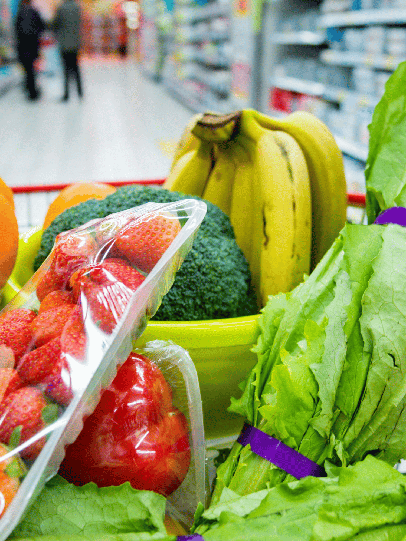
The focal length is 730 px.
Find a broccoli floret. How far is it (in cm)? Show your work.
Location: (199, 269)
Opposite edges: (72, 207), (254, 296)
Span in the image = √((254 - 72)² + (296 - 207)²) = 203 px
True span ≈ 14.2 cm
Distance from the camera = focal length · true span / span in the image = 730 · 14.2 / 203 = 51.1 cm
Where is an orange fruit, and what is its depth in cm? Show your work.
Location: (76, 197)
Opposite edges: (45, 217), (108, 184)
Span in the image = √((108 - 45)² + (217 - 184)²) = 71 px
True span ≈ 5.7 cm
Distance from the camera = focal length · true span / span in the image = 730 · 5.7 / 71 = 58.6 cm
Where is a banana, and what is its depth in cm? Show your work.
Location: (277, 210)
Opposite edges: (274, 132), (282, 291)
Span in the image = √((282 - 274)² + (291 - 132)²) = 159 px
True span ≈ 11.9 cm
Distance from the camera = focal length · true span / span in the image = 730 · 11.9 / 159 = 54.6 cm
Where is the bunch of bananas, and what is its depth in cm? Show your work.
Location: (268, 188)
Opposite edges: (209, 112), (320, 258)
Span in the image = √((320 - 209)² + (258 - 112)²) = 183 px
True span ≈ 14.3 cm
Distance from the camera = focal length · true span / span in the image = 730 · 14.3 / 183 = 57.0 cm
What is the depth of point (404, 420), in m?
0.403
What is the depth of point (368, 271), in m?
0.416
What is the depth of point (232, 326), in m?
0.452
